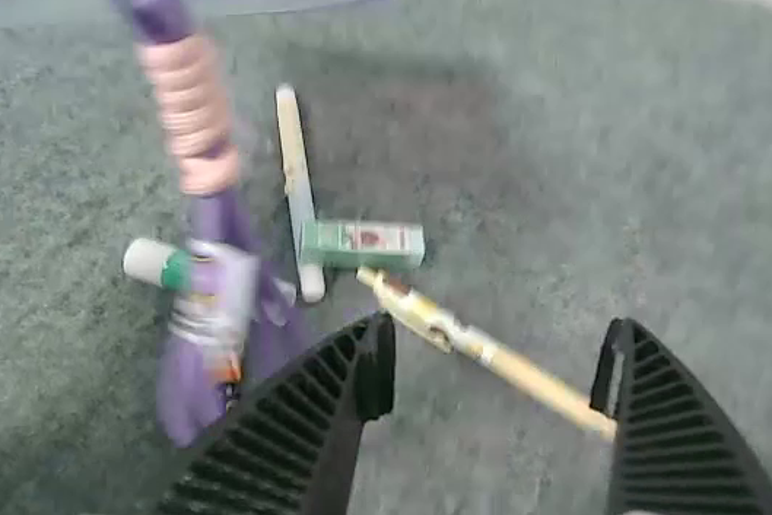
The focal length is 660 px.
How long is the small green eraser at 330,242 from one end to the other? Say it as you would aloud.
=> Six centimetres
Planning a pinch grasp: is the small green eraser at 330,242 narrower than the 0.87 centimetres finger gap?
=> No
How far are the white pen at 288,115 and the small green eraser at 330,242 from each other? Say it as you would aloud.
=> Ten centimetres
